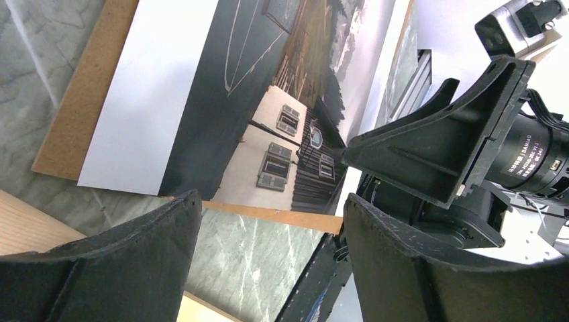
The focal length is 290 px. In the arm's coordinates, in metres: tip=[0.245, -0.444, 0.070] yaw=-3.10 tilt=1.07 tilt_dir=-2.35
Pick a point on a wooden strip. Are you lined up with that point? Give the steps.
Wooden strip: at (60, 157)
Spot straight below the gripper: (209, 178)
Error right in the image ~ -0.073 m
Error up in the image ~ 0.026 m
Image right, in the arm's axes = (cos(yaw), sin(yaw)) = (cos(-3.10), sin(-3.10)) = (-0.999, -0.042)
Image up, in the arm's axes = (-sin(yaw), cos(yaw)) = (0.042, -0.999)
Move = error right * image right + error up * image up = -0.073 * (-0.999, -0.042) + 0.026 * (0.042, -0.999) = (0.074, -0.023) m
Goal = tip + move = (0.245, -0.444) + (0.074, -0.023) = (0.319, -0.467) m
Distance to move = sqrt(0.074**2 + (-0.023)**2) = 0.077 m
Lined up (within 0.02 m)? 0.077 >= 0.02, so no
